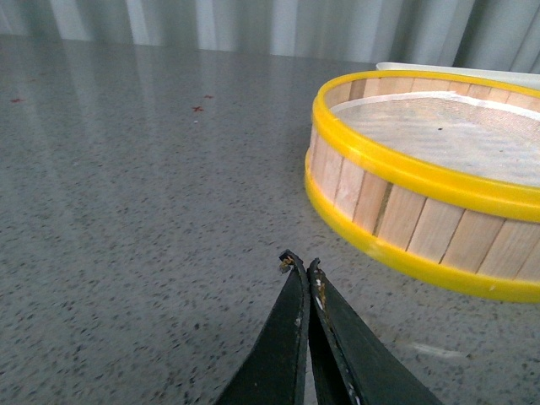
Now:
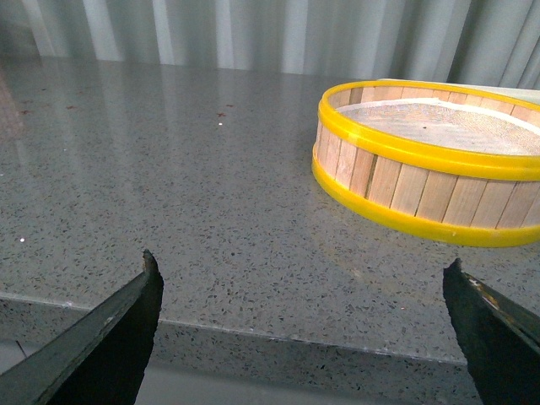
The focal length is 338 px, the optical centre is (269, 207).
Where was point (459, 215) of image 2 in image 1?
[501, 266]
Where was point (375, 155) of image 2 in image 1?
[390, 184]
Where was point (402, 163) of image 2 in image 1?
[427, 197]
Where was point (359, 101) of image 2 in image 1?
[360, 96]
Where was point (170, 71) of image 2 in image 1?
[145, 53]
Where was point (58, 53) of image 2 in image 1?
[16, 31]
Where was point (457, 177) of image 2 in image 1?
[504, 220]
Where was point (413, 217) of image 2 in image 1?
[438, 264]
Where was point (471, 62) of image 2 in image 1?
[480, 43]
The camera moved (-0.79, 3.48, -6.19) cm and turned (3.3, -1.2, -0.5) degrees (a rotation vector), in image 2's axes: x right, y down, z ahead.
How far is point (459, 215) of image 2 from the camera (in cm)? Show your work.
Match in image 1: (501, 266)
Lens distortion: small
With the camera's turn undone = (501, 266) rotated by (-3.3, 1.2, 0.5) degrees = (514, 289)
Parallax in y = 289 − 215 = 74 px
Pixels from centre = 289 − 207 = 82 px
Depth = (focal length × move down − pixels from centre × move ahead) ÷ parallax = (338 × 3.48 − 82 × (-6.19)) ÷ 74 = (1176.24 − (-507.58)) ÷ 74 = 1683.82 ÷ 74 = 22.8 cm
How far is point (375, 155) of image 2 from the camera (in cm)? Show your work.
Match in image 1: (390, 184)
Lens distortion: small
With the camera's turn undone = (390, 184) rotated by (-3.3, 1.2, 0.5) degrees = (398, 204)
Parallax in y = 204 − 155 = 49 px
Pixels from centre = 204 − 207 = -3 px
Depth = (focal length × move down − pixels from centre × move ahead) ÷ parallax = (338 × 3.48 − (-3) × (-6.19)) ÷ 49 = (1176.24 − 18.57) ÷ 49 = 1157.67 ÷ 49 = 23.6 cm
